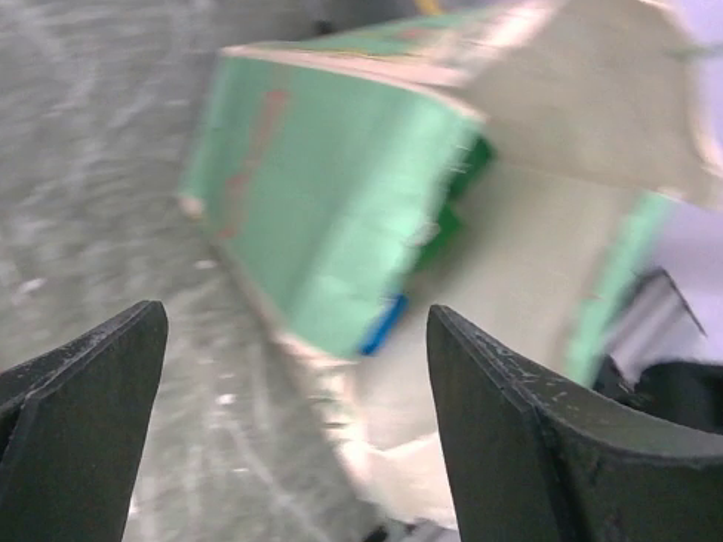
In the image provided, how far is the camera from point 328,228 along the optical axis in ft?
0.762

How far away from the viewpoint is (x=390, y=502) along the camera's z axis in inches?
10.07

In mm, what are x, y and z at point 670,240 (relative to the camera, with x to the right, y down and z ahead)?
(369, -37, 719)

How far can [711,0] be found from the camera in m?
0.593

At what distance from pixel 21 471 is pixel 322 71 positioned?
224 millimetres

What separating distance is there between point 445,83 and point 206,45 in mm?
323

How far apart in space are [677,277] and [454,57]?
2.088ft

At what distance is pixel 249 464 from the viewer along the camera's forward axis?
381mm

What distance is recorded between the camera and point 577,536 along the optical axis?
0.217 feet

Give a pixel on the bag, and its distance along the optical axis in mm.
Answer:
[335,187], 235 mm

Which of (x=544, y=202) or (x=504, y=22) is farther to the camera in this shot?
(x=544, y=202)

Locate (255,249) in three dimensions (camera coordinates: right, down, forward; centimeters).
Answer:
(-5.3, -1.1, 28.4)

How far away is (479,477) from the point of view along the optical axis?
0.105 m

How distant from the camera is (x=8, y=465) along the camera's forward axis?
7.6cm

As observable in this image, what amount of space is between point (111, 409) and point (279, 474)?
298 millimetres

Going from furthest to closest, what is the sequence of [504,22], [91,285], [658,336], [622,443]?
1. [658,336]
2. [91,285]
3. [504,22]
4. [622,443]

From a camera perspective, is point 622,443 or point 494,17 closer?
point 622,443

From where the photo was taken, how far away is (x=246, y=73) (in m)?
0.347
